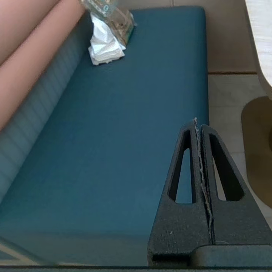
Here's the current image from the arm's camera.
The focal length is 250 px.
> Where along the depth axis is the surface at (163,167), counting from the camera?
roughly 65.4 centimetres
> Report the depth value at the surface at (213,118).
roughly 134.4 centimetres
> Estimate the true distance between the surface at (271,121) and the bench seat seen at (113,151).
roughly 91.1 centimetres
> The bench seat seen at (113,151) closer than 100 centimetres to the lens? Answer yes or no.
yes
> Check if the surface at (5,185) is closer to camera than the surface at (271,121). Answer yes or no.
yes
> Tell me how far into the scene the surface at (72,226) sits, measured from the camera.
roughly 62.2 centimetres
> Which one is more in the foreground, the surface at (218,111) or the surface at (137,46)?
the surface at (137,46)
